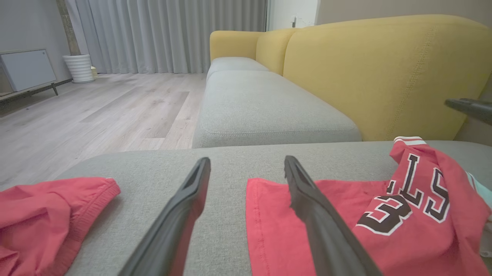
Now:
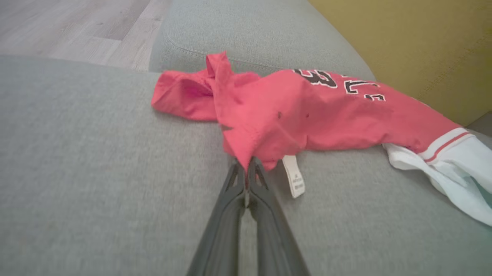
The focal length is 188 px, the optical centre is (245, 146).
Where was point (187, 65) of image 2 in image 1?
[217, 142]
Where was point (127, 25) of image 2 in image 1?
[167, 126]
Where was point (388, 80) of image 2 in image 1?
[365, 121]
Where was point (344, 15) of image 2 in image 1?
[321, 86]
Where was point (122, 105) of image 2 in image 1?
[192, 163]
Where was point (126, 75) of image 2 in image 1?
[189, 150]
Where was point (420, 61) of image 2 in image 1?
[380, 103]
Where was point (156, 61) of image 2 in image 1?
[197, 143]
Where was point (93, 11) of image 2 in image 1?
[143, 121]
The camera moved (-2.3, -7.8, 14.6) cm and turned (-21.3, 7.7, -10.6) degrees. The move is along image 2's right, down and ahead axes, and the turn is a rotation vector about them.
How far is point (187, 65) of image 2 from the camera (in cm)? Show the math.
In image 1: (217, 142)
Lens distortion: small
Corrected for the turn = (217, 142) rotated by (21.3, -7.7, 10.6) degrees = (195, 59)
Parallax in x = 195 - 187 = 8 px, too small to triangulate
Estimated depth ≈ 35.0 cm
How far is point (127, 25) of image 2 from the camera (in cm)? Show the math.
In image 1: (167, 126)
Lens distortion: too large to triangulate
Estimated depth ≈ 99.5 cm
